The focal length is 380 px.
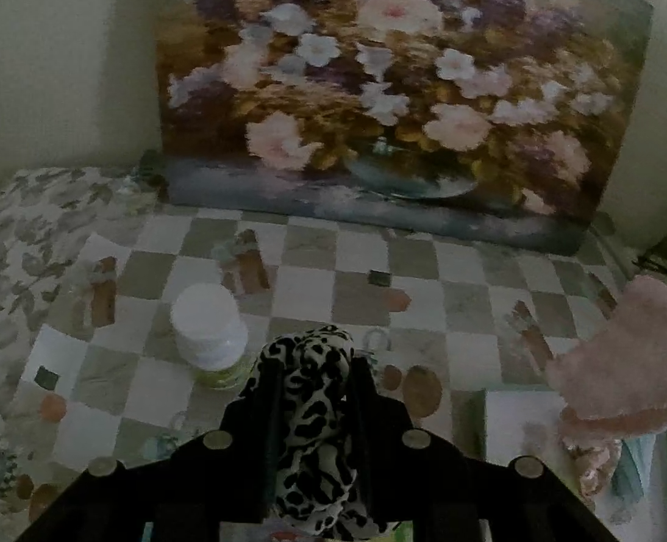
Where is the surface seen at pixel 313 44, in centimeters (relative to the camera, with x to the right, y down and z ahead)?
(-1.8, -23.9, 34.3)

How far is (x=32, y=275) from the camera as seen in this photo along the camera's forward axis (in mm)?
372

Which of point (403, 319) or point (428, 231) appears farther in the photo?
point (428, 231)

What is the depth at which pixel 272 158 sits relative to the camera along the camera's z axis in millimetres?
428

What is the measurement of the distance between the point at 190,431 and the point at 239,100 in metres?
0.349

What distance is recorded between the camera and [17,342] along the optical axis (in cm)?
31.4

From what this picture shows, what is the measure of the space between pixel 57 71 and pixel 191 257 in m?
0.389

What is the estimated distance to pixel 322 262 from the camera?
43.0 centimetres

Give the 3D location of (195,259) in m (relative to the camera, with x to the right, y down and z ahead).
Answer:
(-0.161, -0.014, 0.417)

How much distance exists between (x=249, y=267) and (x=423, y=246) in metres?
0.215

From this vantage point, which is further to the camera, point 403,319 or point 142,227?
point 142,227

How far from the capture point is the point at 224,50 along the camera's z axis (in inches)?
13.65

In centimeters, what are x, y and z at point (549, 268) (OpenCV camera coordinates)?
(30.4, -0.4, 46.3)

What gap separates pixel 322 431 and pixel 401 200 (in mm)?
388

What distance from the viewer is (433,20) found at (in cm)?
31.8

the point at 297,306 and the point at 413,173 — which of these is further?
the point at 413,173

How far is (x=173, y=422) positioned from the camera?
0.978 ft

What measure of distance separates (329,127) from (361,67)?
0.261 feet

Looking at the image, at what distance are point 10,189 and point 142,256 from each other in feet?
1.231

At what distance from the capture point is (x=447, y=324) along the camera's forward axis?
15.37 inches

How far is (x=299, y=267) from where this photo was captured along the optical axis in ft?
1.385
